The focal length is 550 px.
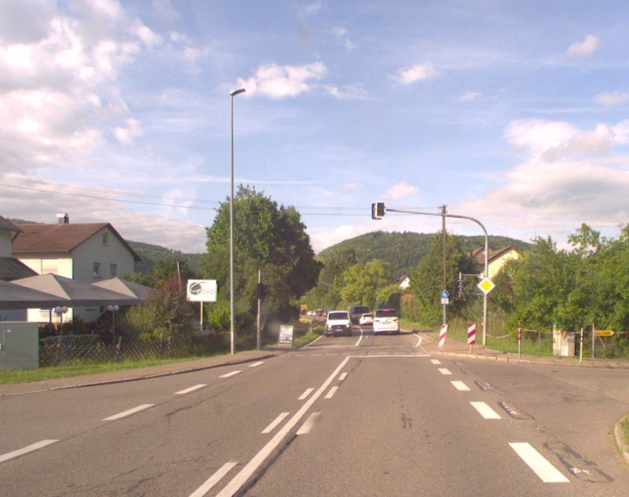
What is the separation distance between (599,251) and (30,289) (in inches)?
893

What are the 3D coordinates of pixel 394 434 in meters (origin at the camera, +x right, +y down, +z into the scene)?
(1.05, 2.37, 6.81)

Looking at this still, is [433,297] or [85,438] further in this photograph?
[433,297]

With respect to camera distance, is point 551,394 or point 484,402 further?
point 551,394

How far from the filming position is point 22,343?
17997 mm

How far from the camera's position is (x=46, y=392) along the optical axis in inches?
536

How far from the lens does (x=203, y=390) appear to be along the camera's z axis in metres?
12.4

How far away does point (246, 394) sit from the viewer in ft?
36.9

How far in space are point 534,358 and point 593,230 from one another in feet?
20.0

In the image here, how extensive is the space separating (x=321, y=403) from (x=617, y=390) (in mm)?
6200

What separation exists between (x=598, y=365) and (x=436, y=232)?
31.0 m

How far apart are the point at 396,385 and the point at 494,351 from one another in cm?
1022

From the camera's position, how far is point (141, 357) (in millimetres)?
21072

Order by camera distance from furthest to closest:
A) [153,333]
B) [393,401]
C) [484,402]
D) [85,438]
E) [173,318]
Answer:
[153,333] > [173,318] > [393,401] > [484,402] > [85,438]

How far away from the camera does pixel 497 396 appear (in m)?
9.50

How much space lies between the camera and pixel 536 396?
954 cm

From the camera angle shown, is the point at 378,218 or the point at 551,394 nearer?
the point at 551,394

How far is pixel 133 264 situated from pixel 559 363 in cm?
4343

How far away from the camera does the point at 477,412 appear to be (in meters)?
7.92

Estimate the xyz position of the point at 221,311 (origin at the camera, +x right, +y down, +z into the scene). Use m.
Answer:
(-5.48, 3.84, 33.83)

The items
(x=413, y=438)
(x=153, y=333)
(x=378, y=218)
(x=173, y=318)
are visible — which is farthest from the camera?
(x=153, y=333)

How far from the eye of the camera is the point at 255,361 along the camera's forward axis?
19.5m

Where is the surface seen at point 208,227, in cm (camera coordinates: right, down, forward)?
(-1292, -227, 7211)
